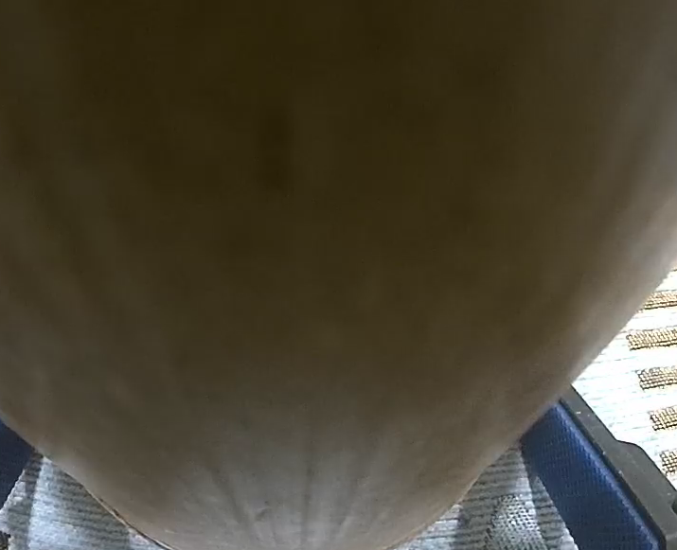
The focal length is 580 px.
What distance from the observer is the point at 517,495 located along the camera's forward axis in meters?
0.115

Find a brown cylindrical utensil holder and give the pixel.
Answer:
(244, 0)

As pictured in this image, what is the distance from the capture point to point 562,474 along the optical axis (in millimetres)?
101

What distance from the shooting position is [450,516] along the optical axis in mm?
112

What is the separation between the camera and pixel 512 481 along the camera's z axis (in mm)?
117

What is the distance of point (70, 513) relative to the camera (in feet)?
0.339

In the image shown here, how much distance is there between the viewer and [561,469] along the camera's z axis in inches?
4.00
